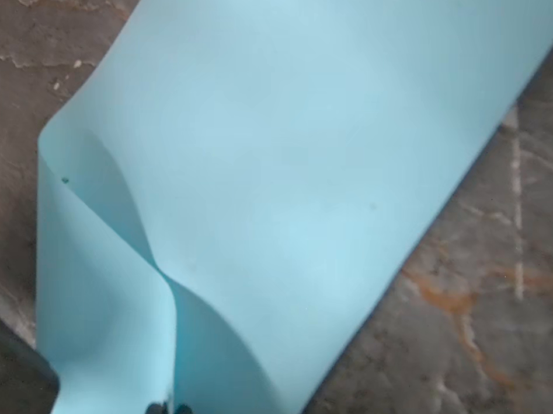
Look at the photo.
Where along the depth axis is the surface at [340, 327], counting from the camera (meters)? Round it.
Approximately 0.10 m

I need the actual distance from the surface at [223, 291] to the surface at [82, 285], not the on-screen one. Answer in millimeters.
Approximately 40 mm

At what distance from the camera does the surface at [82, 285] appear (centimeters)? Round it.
Approximately 10 cm

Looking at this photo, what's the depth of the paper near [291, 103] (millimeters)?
Approximately 104 mm

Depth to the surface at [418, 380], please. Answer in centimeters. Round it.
Approximately 9 cm

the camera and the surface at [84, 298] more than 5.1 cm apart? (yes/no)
Yes

